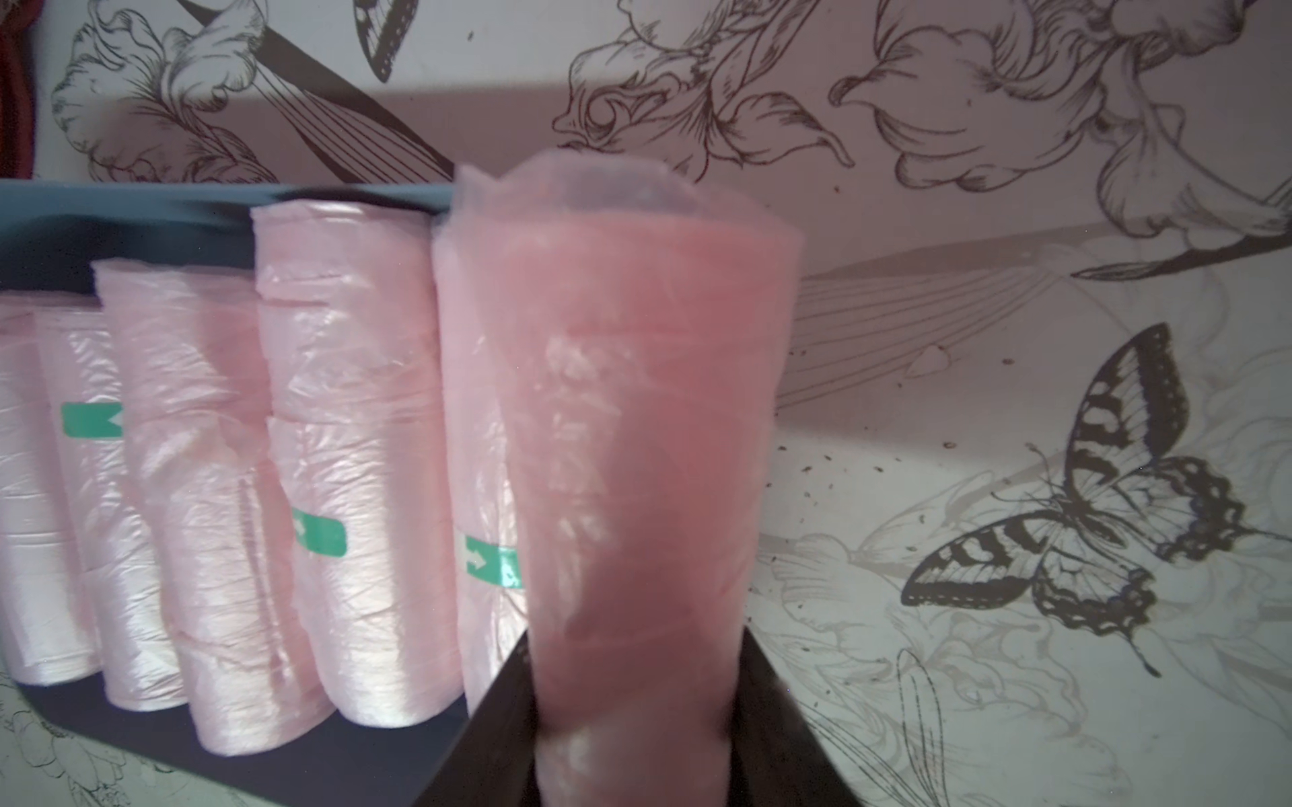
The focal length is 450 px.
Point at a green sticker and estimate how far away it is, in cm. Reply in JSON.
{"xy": [320, 533], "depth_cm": 12.0}
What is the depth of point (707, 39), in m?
0.124
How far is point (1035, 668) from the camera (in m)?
0.132
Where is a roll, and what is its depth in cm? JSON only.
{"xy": [182, 315], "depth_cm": 11.4}
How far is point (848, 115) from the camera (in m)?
0.120
